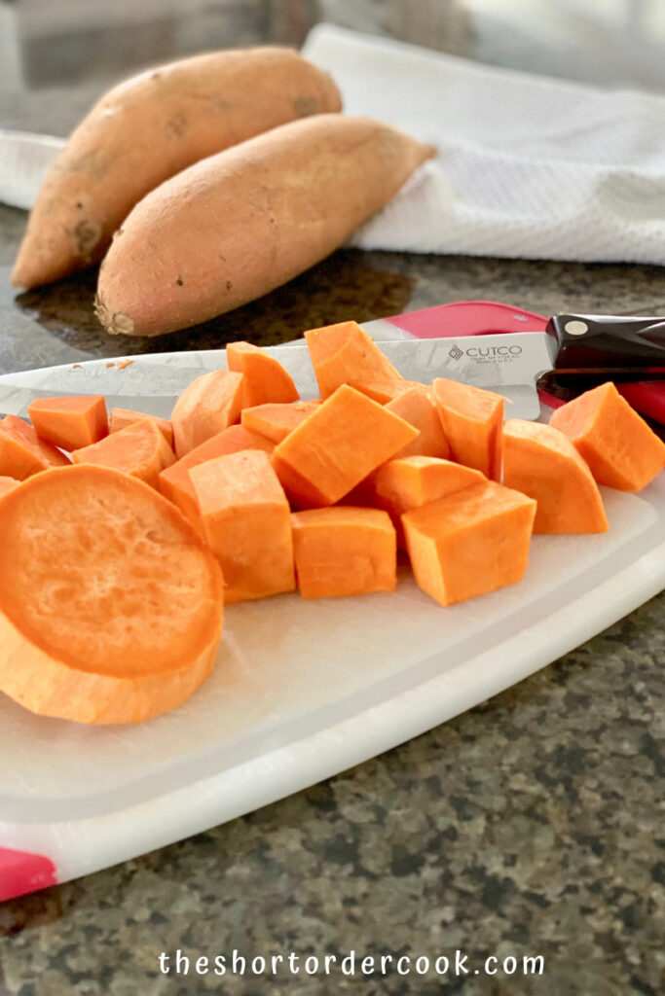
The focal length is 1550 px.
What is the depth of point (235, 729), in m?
0.42
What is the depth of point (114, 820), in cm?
39.7
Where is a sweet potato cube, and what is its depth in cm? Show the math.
Location: (245, 523)
Endpoints: (227, 455), (265, 594)
Size in the image = sqrt((265 - 227)**2 + (594 - 455)**2) = 144 px
Physical size ~ 4.1 cm
Depth = focal length * physical size / size in the image = 1550 * 4.1 / 144 = 44.1 cm
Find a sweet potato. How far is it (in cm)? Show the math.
Location: (249, 219)
Endpoints: (96, 305), (405, 135)
Size in the image = sqrt((405 - 96)**2 + (305 - 135)**2) = 353 px
Physical size ~ 13.8 cm
Depth = focal length * physical size / size in the image = 1550 * 13.8 / 353 = 60.6 cm
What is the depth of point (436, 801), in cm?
40.9
